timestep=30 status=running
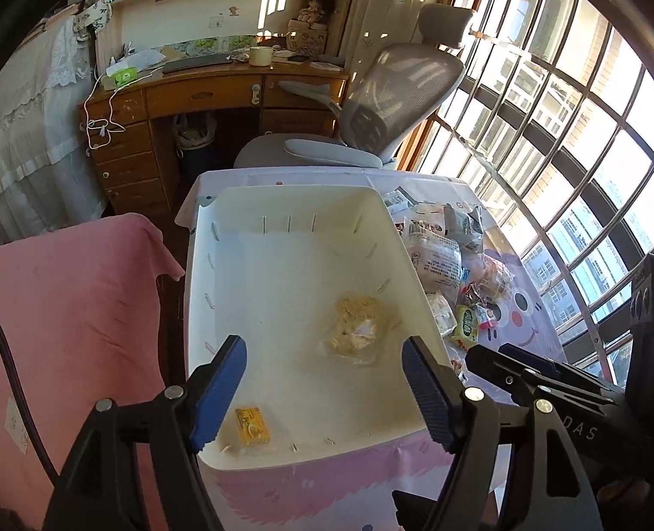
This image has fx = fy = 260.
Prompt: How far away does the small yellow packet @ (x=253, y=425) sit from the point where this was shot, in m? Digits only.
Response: 0.229

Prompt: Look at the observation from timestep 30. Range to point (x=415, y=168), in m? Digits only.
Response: 1.025

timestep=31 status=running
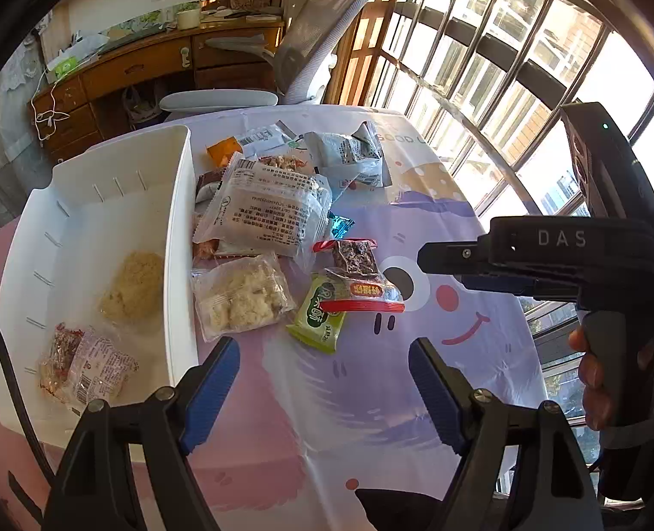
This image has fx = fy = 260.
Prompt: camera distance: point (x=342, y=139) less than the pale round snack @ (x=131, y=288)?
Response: no

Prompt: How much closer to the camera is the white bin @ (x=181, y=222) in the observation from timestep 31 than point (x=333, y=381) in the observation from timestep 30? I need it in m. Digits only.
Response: 0.081

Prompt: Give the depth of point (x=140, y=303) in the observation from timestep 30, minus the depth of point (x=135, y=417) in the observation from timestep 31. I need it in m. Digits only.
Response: 0.446

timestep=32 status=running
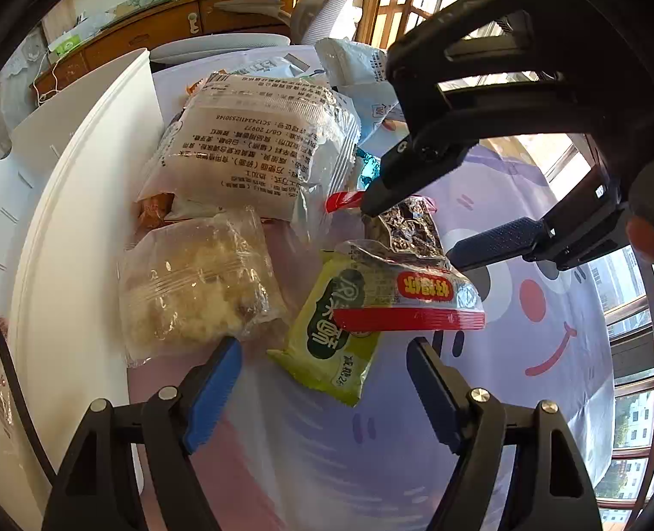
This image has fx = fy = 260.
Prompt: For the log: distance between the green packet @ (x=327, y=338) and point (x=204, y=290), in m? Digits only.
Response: 0.060

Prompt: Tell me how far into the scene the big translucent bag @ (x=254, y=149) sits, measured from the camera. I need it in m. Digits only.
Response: 0.115

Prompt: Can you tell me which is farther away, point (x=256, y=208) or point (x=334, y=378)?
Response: point (x=256, y=208)

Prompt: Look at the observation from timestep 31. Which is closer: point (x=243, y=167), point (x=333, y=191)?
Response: point (x=243, y=167)

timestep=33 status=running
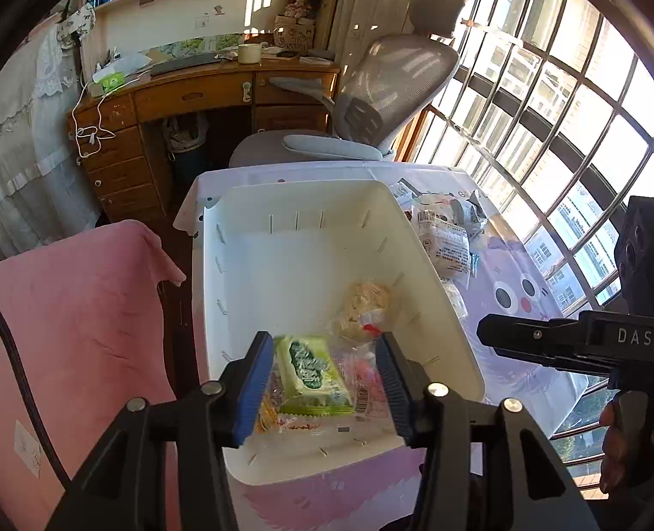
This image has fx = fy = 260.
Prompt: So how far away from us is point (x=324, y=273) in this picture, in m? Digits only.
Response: 0.362

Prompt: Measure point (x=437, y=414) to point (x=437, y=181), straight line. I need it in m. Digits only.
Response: 0.601

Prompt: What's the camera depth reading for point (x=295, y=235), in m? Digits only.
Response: 0.391

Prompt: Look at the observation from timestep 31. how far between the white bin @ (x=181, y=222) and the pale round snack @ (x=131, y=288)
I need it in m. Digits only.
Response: 0.082

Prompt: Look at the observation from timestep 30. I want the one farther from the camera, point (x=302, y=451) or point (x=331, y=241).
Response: point (x=331, y=241)

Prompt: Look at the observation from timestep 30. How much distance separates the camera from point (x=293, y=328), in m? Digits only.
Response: 0.321

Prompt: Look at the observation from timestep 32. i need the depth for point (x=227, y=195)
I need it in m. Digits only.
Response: 0.128

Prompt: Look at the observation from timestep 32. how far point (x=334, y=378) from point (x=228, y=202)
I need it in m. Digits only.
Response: 0.104

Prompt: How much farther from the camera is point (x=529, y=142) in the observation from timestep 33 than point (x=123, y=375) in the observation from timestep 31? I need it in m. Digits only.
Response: 0.329

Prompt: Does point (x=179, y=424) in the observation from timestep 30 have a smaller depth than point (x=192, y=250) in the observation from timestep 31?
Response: yes

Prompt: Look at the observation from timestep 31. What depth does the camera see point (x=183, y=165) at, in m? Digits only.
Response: 0.216

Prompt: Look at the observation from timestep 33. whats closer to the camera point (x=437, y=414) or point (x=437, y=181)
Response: point (x=437, y=414)

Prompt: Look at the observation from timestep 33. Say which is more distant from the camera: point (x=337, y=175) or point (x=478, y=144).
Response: point (x=478, y=144)

